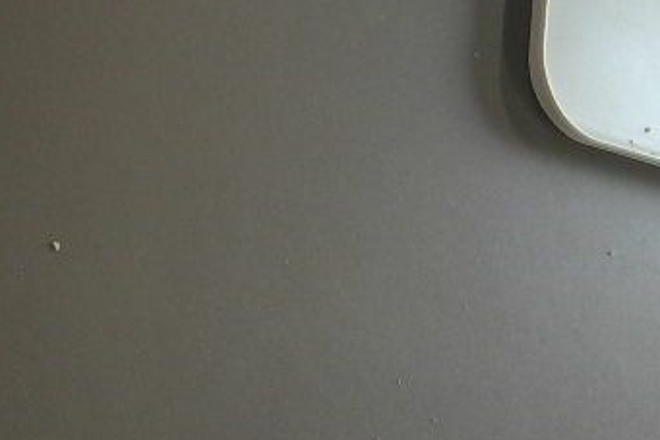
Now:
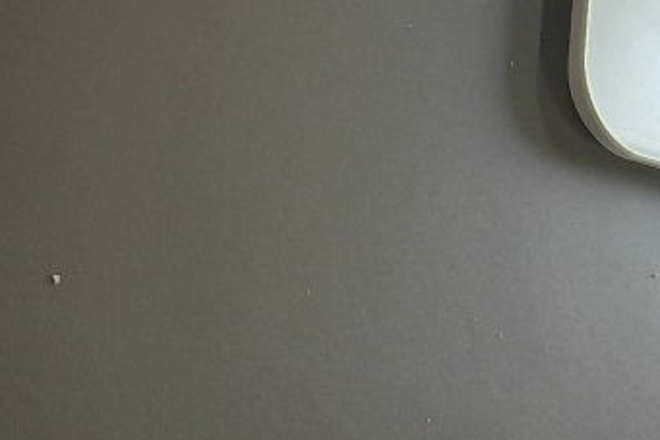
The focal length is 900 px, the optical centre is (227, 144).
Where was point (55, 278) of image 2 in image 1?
[55, 244]
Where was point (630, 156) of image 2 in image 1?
[586, 140]
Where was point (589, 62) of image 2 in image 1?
[548, 54]
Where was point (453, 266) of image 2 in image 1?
[422, 241]
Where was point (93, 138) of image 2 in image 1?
[90, 118]
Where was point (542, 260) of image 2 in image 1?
[505, 237]
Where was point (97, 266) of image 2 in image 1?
[94, 235]
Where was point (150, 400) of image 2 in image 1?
[142, 358]
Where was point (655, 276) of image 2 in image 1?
[611, 253]
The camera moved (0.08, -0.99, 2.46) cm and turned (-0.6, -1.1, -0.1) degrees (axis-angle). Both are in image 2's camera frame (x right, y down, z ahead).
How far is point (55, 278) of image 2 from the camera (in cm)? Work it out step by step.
Same point in image 1: (55, 244)
Lens distortion: small
Corrected for the turn = (55, 244) rotated by (0.6, 1.1, 0.1) degrees = (73, 234)
Shift in y = 234 - 278 = -44 px
Pixels from centre = 234 - 144 = 90 px
Depth = (focal length * move down - pixels from centre * move ahead) / shift = (900 * (-0.99) - 90 * 2.46) / (-44) = (-891 - 221.4) / (-44) = -1112.4 / (-44) = 25.3 cm
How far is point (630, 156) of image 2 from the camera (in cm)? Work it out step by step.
Same point in image 1: (586, 140)
Lens distortion: small
Corrected for the turn = (586, 140) rotated by (0.6, 1.1, 0.1) degrees = (606, 131)
Shift in y = 131 - 156 = -25 px
Pixels from centre = 131 - 144 = -13 px
Depth = (focal length * move down - pixels from centre * move ahead) / shift = (900 * (-0.99) - (-13) * 2.46) / (-25) = (-891 - (-31.98)) / (-25) = -859.02 / (-25) = 34.4 cm
